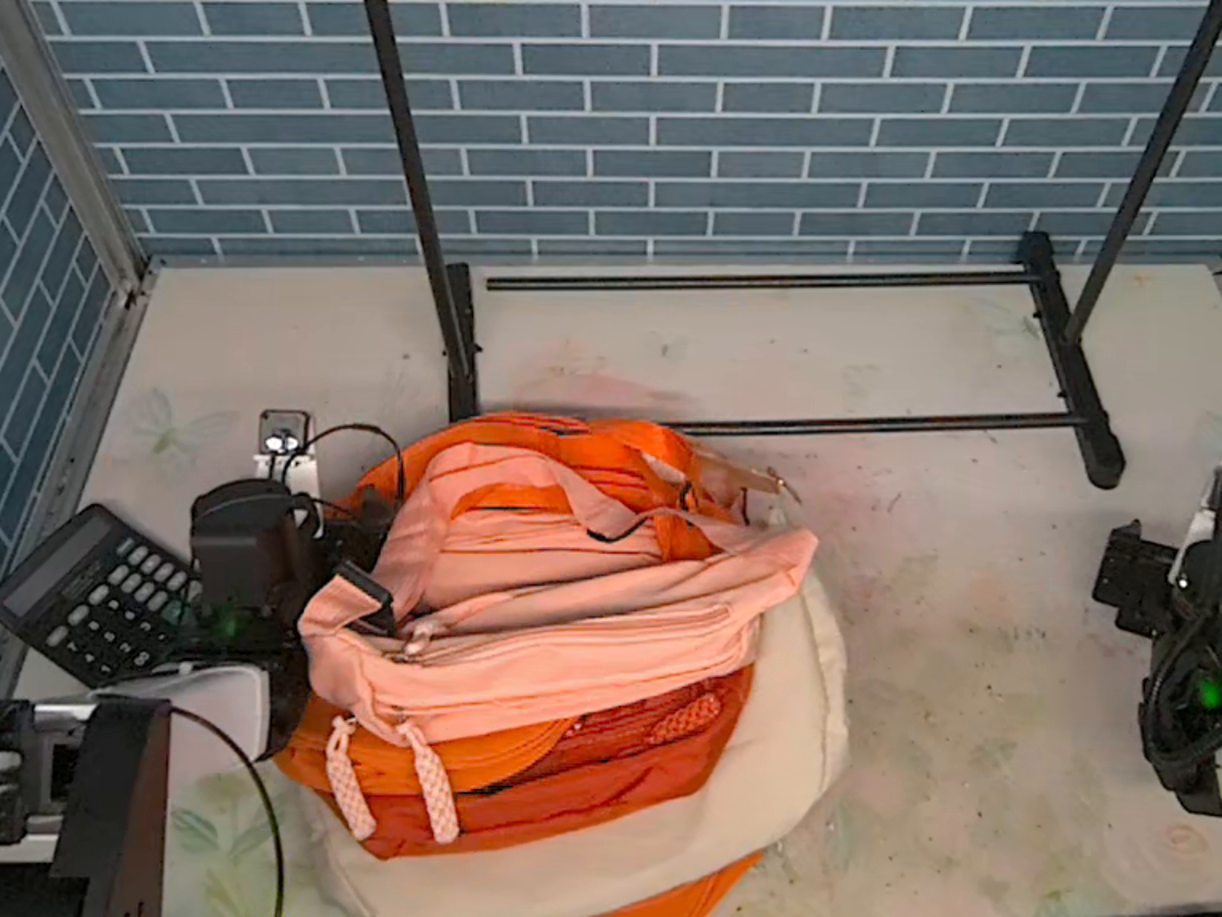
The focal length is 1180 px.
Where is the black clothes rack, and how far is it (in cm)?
(453, 285), 122.1 cm
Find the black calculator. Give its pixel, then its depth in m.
(109, 602), 0.956 m
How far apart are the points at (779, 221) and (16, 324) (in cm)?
73.6
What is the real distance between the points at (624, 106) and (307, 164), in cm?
32.4
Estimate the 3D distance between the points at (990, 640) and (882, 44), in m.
0.531
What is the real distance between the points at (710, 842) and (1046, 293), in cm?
70.1
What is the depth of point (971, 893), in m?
0.843
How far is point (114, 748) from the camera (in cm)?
48.0
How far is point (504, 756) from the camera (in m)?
0.735
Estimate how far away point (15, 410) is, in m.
1.064
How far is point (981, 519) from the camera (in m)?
1.051
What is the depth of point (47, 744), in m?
0.508
